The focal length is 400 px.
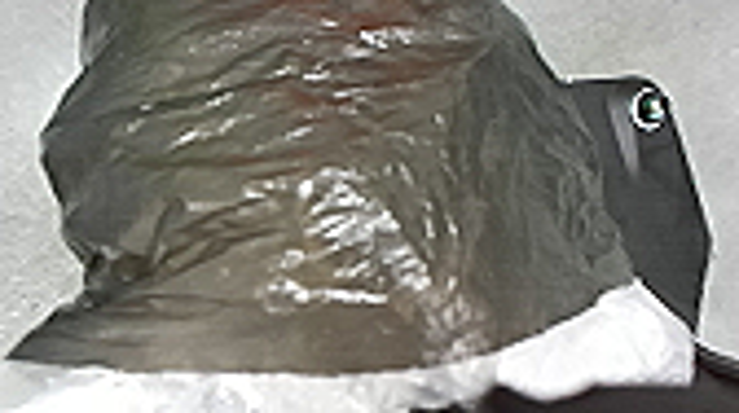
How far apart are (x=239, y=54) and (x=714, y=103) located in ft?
4.203

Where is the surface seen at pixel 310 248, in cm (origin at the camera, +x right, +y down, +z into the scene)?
(-1.9, 1.3, 12.8)

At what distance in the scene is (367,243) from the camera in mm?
128

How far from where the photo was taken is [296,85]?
0.477 ft

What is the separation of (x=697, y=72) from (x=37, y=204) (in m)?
1.434

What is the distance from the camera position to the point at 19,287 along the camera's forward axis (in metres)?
0.620

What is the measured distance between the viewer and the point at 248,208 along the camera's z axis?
5.25 inches

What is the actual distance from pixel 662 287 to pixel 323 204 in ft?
1.644

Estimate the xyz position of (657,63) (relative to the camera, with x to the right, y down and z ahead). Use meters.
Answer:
(0.701, -0.349, 0.969)

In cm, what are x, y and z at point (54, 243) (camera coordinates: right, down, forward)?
(-49.9, 5.9, 63.3)

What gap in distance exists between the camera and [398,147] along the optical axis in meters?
0.138

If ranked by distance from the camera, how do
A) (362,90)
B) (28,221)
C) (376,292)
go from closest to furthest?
(376,292), (362,90), (28,221)

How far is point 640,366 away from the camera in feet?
0.473

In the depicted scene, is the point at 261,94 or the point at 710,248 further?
the point at 710,248

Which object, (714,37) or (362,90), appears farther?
(714,37)

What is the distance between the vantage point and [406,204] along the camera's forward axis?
13.2cm

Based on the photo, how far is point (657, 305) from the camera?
16.3 cm

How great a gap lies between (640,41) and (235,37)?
112.0 cm

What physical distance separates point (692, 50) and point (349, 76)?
4.024 feet

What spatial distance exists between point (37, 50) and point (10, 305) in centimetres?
40.5

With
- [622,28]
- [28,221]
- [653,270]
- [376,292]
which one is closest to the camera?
[376,292]

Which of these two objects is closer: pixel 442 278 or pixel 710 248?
pixel 442 278

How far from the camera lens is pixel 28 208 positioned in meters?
0.626
